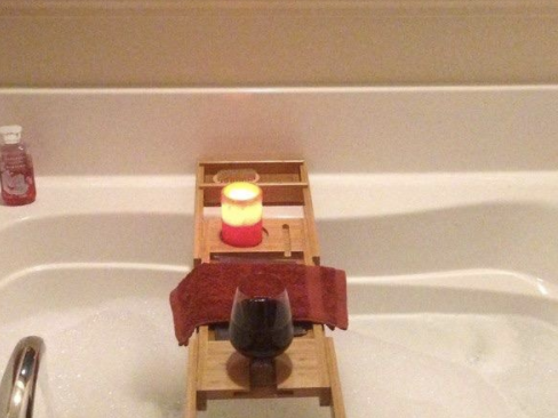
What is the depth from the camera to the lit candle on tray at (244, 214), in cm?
150.9
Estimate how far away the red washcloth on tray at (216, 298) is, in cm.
134.3
